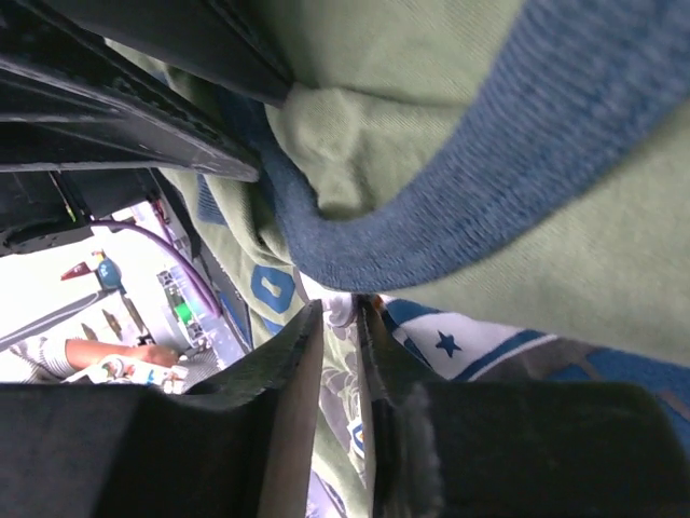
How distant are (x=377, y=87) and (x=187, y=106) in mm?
46

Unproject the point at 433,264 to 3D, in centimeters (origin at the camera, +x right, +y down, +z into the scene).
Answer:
(1.4, 0.1, 7.7)

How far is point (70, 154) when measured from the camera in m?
0.115

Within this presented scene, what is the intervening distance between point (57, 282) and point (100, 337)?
1.211 ft

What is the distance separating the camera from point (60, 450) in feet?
0.101

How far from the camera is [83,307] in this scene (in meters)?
2.171

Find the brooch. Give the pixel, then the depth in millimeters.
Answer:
(339, 311), 144 millimeters

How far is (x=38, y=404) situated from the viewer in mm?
33

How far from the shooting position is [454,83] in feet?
0.239

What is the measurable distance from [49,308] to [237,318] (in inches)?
87.66

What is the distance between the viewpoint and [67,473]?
3.0cm

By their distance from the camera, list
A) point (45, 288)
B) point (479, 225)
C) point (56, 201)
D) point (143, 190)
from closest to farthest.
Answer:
point (479, 225) → point (56, 201) → point (143, 190) → point (45, 288)

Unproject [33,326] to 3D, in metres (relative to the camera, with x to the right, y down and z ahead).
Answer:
(-1.557, 0.339, 2.041)

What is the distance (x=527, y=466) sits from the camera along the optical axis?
3.0cm

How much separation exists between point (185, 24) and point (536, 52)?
85 millimetres

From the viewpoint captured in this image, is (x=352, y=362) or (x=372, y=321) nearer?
(x=372, y=321)

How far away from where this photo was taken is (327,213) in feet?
0.396

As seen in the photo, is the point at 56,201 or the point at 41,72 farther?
the point at 56,201
